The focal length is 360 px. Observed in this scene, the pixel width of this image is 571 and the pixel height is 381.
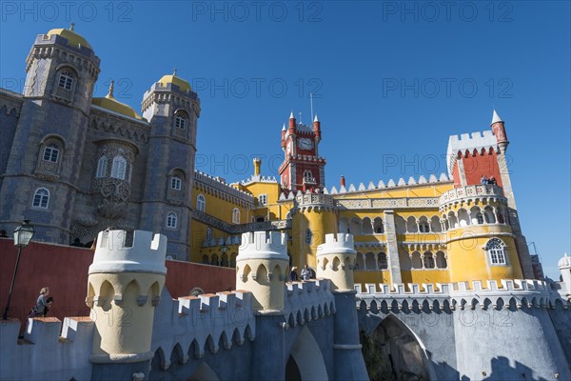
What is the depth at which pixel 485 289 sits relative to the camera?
26438mm

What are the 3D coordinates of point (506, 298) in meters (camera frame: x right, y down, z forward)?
(16.05, 7.83, 25.77)

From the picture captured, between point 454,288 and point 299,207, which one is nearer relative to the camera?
point 454,288

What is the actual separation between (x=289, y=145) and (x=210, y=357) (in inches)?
1875

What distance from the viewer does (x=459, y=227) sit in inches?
1304

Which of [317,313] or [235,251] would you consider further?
[235,251]

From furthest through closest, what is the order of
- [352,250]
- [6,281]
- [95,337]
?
1. [352,250]
2. [6,281]
3. [95,337]

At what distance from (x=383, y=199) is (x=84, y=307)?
31.0 metres

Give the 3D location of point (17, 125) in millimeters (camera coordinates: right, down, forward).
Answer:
(-16569, -4032, 21969)

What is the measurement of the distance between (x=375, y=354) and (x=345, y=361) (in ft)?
31.1

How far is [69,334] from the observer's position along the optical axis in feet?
20.6

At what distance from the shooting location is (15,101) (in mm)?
22203

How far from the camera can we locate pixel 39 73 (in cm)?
2302

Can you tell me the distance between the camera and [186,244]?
27594mm

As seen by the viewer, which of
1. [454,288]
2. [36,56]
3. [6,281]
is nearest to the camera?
[6,281]

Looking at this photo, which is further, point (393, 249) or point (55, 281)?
point (393, 249)

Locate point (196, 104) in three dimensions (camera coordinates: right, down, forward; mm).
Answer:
(-7738, -7490, 30891)

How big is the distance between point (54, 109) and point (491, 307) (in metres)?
33.0

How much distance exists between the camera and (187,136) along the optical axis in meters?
29.6

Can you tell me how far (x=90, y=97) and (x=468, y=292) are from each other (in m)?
31.1

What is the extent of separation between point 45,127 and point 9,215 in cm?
580

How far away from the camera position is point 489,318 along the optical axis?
2580 centimetres

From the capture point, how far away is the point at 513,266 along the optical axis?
30516 mm
